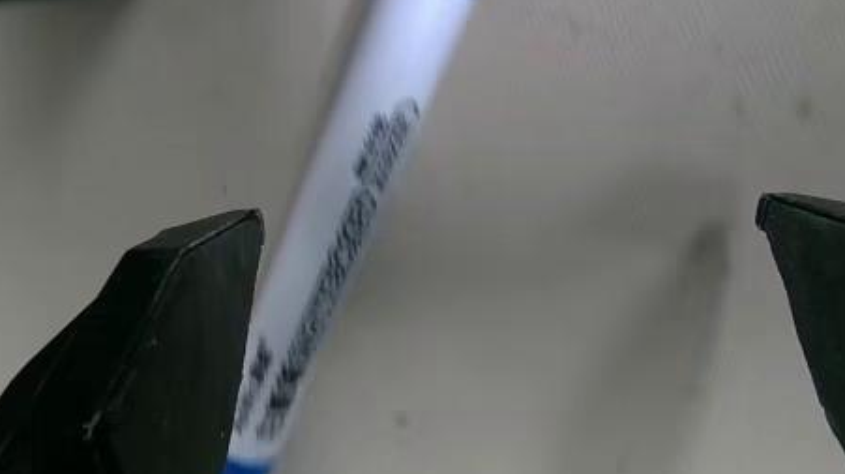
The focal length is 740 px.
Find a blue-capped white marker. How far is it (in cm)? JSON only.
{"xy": [409, 38], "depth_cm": 11.3}
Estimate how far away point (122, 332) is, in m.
0.07
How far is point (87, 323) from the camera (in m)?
0.07
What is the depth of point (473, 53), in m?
0.12
